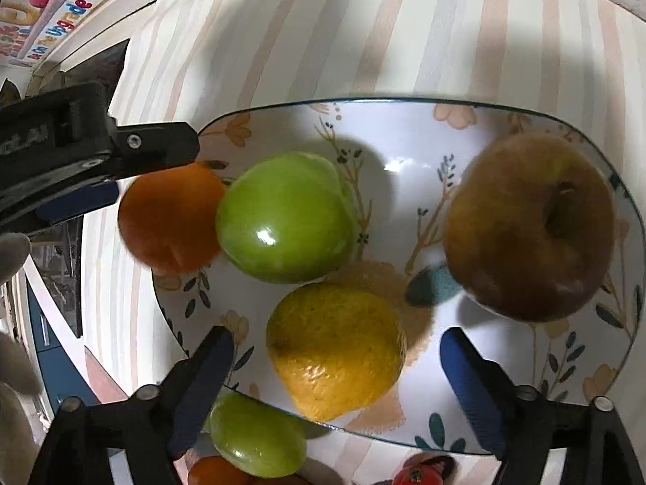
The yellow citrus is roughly 2.0 inches across.
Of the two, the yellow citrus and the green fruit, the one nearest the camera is the yellow citrus.
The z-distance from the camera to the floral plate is 4.1 inches.
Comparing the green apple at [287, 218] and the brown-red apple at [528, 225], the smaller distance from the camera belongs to the brown-red apple.
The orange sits 4.9 inches from the camera.
